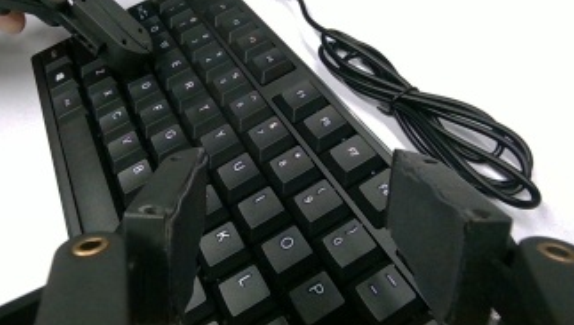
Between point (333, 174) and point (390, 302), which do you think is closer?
point (390, 302)

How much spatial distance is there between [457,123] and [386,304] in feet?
0.291

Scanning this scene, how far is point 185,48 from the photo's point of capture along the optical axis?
205 mm

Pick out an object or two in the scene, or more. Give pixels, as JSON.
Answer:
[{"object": "coiled cable", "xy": [423, 125]}]

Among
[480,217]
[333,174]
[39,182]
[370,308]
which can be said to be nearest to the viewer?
[480,217]

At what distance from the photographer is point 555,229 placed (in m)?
0.150

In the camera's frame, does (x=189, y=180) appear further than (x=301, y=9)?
No

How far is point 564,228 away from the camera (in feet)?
0.491

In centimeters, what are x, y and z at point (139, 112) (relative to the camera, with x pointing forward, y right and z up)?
(18.1, -7.1, 2.4)

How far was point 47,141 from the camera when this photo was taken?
20.3 cm

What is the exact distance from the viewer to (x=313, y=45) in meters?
0.222

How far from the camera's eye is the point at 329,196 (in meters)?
0.143

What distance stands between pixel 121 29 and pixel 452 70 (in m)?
0.169

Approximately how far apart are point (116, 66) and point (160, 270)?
15.6 centimetres

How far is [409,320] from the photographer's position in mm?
120

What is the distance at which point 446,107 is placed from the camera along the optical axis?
0.565 feet

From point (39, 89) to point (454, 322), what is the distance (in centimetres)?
22.8

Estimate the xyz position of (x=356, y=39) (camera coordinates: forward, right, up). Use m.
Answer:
(0.215, 0.038, 0.068)
